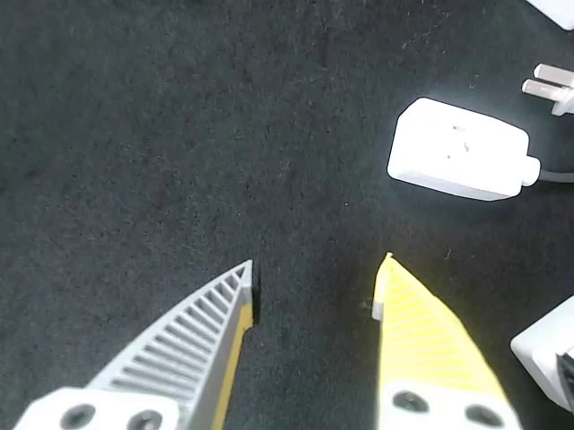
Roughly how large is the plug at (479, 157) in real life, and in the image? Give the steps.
True size ≈ 5.8 cm
Edges: (395, 134), (539, 174)
Size in the image = √((539 - 395)² + (174 - 134)²) = 149 px
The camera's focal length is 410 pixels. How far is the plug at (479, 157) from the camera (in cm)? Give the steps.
Depth = focal length · true size / size in the image = 410 · 5.8 / 149 = 16.0 cm
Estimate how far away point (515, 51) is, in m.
0.18
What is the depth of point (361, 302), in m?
0.17
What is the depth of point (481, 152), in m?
0.16
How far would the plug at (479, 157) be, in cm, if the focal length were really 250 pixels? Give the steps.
Depth = focal length · true size / size in the image = 250 · 5.8 / 149 = 9.7 cm
